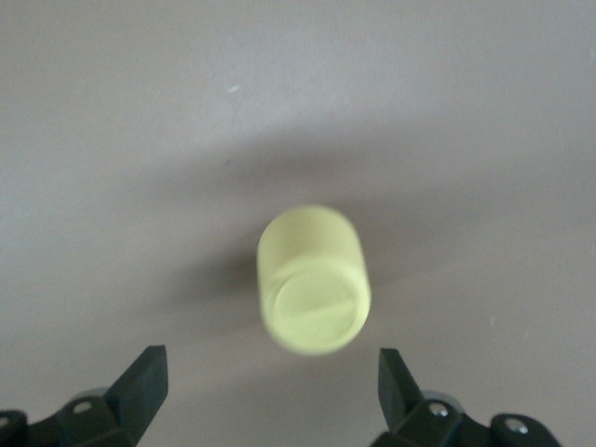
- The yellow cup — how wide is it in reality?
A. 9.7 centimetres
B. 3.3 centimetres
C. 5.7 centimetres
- C
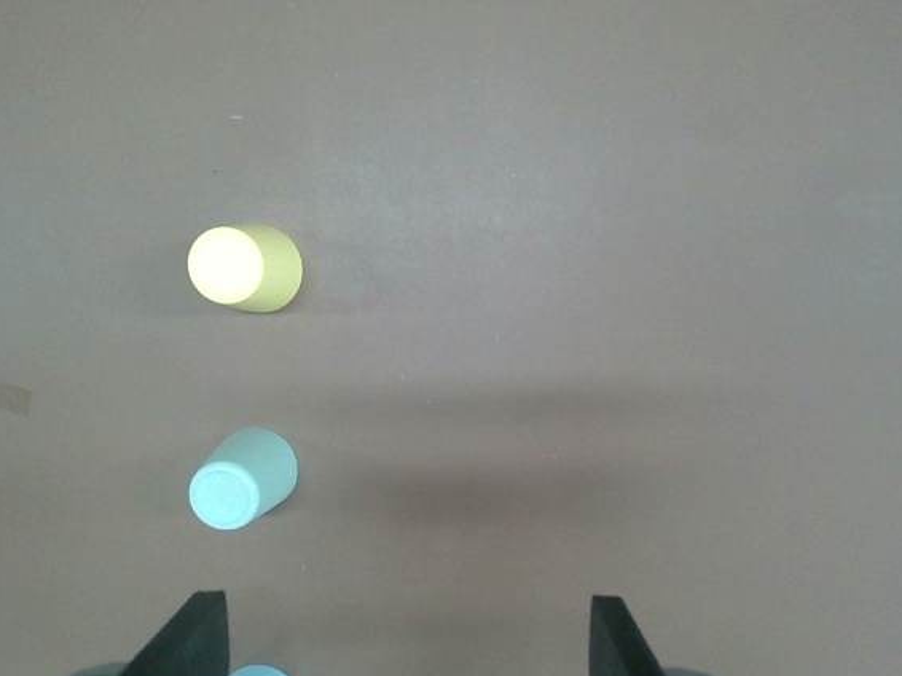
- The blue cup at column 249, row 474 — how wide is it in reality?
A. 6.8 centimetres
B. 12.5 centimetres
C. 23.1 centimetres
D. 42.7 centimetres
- A
